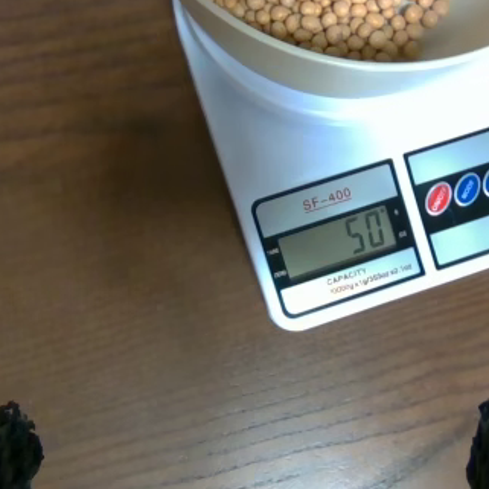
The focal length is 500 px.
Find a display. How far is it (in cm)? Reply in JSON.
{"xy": [354, 236], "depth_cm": 22.3}
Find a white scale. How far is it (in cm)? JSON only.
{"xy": [401, 191], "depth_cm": 22.4}
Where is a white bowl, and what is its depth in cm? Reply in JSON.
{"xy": [303, 67], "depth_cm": 15.2}
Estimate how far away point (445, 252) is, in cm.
22.7
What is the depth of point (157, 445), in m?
0.231
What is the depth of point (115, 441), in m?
0.230
